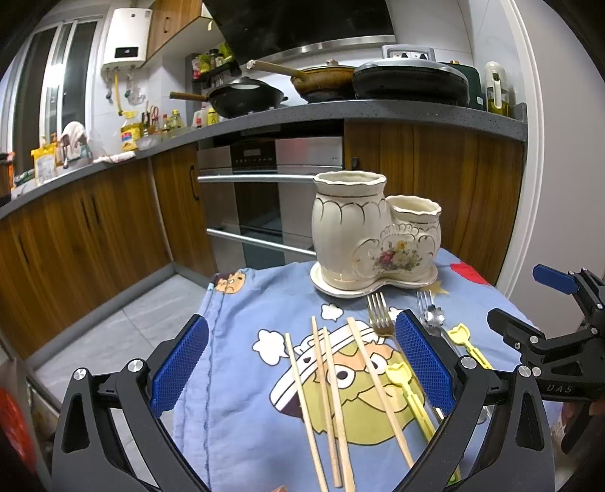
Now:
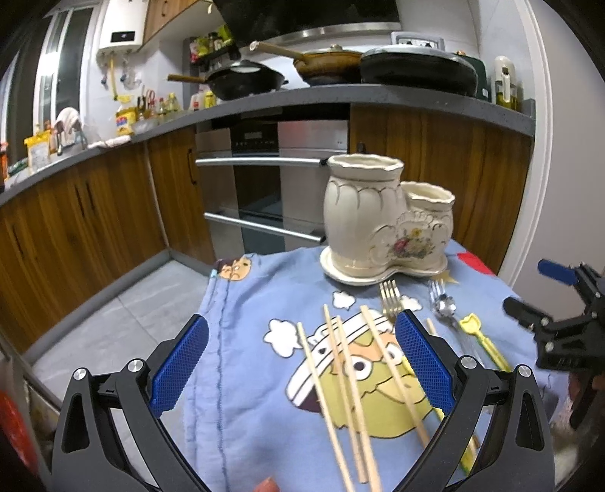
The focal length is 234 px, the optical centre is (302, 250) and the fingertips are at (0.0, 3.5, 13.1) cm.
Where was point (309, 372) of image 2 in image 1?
[293, 379]
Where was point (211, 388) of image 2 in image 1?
[201, 391]
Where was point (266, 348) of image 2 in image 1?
[254, 356]
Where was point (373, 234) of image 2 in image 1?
[356, 248]
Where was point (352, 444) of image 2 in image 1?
[330, 448]
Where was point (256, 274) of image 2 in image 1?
[250, 287]
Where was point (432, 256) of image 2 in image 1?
[420, 267]
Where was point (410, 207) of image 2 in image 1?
[395, 221]
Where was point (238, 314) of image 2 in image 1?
[230, 324]
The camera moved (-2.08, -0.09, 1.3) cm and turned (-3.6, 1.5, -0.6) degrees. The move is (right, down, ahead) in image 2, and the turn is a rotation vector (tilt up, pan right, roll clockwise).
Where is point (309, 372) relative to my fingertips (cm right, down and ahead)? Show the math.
In image 1: (293, 379)
Lens distortion: too large to triangulate
Estimated depth ≈ 18.7 cm
Right of the camera ≈ 0.6 cm
Down from the camera ≈ 10.8 cm
From the fingertips = (right, down, depth) - fingertips = (0.6, 10.8, 18.7) - (0.0, 3.5, 13.1) = (0.6, 7.3, 5.6) cm
Between the fingers? no
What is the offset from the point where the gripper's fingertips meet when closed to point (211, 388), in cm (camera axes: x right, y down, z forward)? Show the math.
In image 1: (201, 391)
Lens distortion: too large to triangulate
Estimated depth ≈ 16.3 cm
Right of the camera ≈ -7.8 cm
Down from the camera ≈ 11.9 cm
From the fingertips = (right, down, depth) - fingertips = (-7.8, 11.9, 16.3) - (0.0, 3.5, 13.1) = (-7.8, 8.4, 3.2) cm
Between the fingers? no
